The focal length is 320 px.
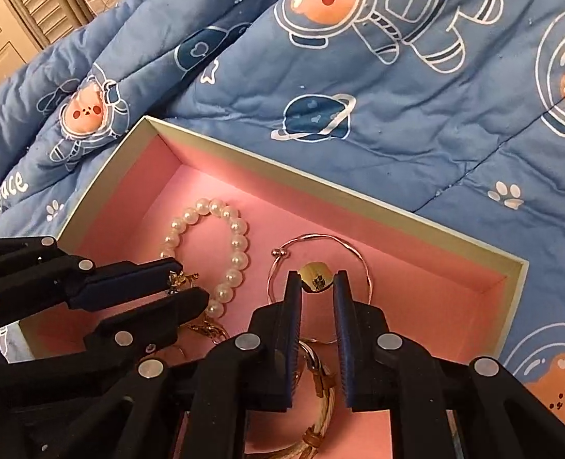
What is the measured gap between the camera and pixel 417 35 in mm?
121

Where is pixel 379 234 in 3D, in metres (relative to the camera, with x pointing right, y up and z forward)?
(0.040, -0.002, 0.129)

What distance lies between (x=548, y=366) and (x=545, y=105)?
12.9 centimetres

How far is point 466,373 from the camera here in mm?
67

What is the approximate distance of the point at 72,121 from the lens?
19.8 centimetres

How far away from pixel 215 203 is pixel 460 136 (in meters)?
0.140

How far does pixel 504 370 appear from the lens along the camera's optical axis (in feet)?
0.197

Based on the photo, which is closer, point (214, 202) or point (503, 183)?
point (503, 183)

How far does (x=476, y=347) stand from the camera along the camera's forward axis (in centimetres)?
9.8

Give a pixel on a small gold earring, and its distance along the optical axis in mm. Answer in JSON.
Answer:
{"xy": [316, 278], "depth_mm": 129}

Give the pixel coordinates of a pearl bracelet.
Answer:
[234,237]

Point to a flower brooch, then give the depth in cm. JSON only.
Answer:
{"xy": [182, 278], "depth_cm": 16.0}

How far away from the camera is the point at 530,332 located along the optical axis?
4.30 inches

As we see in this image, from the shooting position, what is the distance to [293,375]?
7.7 centimetres

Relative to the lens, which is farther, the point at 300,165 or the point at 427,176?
the point at 300,165

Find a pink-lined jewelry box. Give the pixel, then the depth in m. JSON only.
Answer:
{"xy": [513, 278], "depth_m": 0.087}

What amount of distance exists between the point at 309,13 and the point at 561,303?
0.635 ft

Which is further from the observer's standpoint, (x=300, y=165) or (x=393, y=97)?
(x=300, y=165)

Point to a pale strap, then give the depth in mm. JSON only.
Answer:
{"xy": [311, 438], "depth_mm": 107}

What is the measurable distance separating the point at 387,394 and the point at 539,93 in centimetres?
15.1

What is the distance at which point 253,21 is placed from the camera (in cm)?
17.4

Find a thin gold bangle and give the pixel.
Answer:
(363, 257)

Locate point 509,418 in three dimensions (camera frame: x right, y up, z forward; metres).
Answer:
(0.051, -0.047, 0.050)
